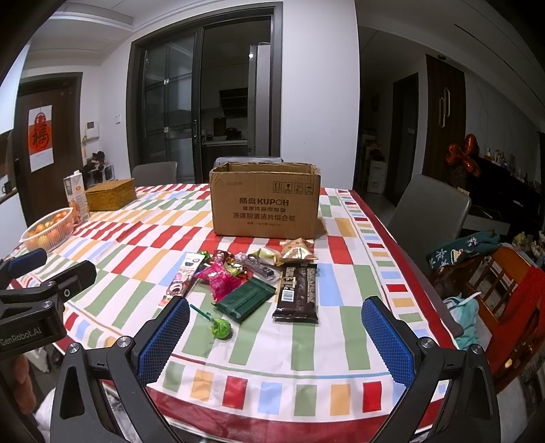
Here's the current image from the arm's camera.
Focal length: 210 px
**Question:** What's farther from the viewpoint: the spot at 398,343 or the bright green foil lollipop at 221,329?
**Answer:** That would be the bright green foil lollipop at 221,329.

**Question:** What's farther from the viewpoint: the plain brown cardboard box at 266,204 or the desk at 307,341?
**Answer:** That would be the plain brown cardboard box.

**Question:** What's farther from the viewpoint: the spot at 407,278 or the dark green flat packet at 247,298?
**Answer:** That would be the spot at 407,278.

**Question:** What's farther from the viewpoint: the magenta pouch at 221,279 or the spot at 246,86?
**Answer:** That would be the spot at 246,86.

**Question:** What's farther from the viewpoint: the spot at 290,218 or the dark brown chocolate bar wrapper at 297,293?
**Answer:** That would be the spot at 290,218.

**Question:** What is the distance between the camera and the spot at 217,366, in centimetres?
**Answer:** Around 20.2 cm.

